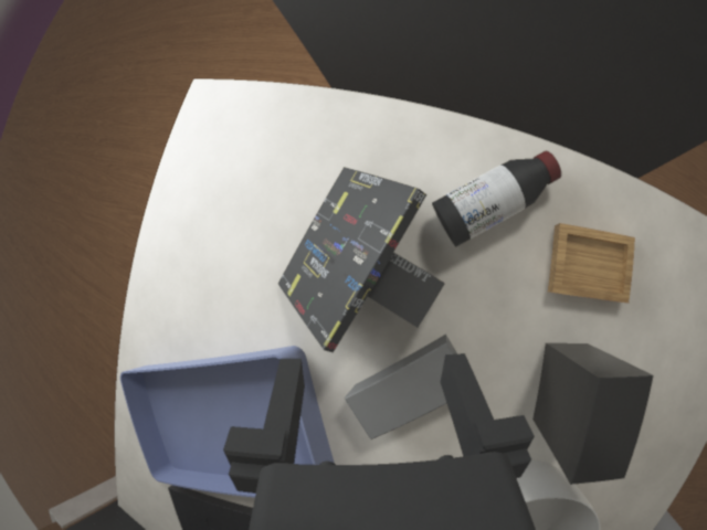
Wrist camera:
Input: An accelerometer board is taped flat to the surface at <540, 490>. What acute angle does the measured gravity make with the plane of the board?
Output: approximately 2°
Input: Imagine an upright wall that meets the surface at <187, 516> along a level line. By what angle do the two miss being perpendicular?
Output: approximately 0°
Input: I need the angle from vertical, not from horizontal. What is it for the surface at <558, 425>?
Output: approximately 0°
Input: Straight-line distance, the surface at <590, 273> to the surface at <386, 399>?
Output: approximately 22.9 cm
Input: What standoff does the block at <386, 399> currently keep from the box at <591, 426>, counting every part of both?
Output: approximately 7.4 cm
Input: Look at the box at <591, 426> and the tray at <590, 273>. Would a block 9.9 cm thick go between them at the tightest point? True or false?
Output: false
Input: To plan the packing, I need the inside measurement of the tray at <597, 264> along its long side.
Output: approximately 7.2 cm
